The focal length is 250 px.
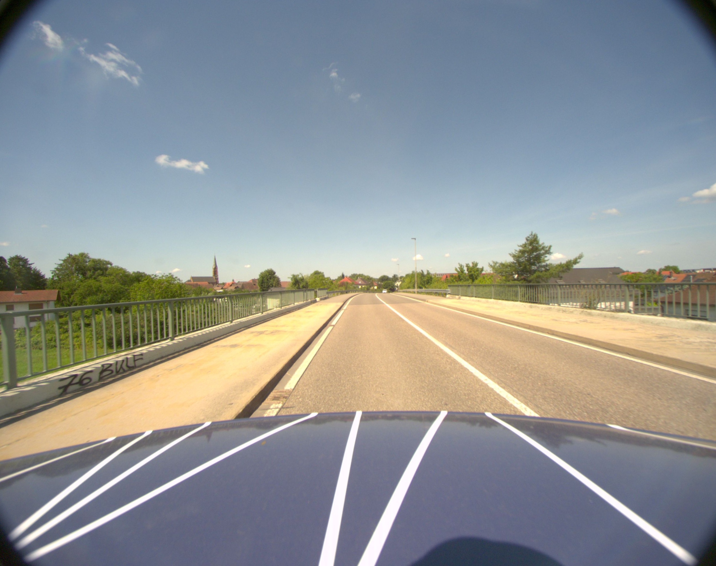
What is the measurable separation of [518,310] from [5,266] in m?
123

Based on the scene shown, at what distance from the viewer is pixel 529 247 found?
16.7 m

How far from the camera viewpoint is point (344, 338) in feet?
25.8

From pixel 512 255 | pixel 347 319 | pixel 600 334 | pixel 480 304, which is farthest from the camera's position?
pixel 512 255

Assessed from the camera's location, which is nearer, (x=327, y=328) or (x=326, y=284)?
(x=327, y=328)

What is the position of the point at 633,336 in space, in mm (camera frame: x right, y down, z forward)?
(6608, 1228, 6068)

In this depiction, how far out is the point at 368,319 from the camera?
1162 cm

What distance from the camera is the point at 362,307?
18160mm

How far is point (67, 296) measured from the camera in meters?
72.6

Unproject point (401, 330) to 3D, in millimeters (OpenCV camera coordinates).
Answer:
(1462, 1548, 8709)

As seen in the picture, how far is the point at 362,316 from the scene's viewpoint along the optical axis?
41.7 ft

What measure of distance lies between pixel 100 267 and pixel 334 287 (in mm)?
84907

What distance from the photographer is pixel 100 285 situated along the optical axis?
72.2 metres

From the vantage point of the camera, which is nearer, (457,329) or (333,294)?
(457,329)

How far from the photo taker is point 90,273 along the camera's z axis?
76.5 meters

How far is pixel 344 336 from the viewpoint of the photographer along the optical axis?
8213 mm

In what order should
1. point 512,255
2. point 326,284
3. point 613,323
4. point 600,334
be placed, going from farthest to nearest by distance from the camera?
point 326,284
point 512,255
point 613,323
point 600,334

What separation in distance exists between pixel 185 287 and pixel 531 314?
5013 cm

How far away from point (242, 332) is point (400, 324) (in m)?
5.78

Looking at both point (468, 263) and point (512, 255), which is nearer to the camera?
point (512, 255)

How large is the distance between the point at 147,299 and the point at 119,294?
1916 inches

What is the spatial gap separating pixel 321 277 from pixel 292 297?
2861cm

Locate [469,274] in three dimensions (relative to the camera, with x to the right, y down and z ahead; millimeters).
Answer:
(13789, -1484, 31525)
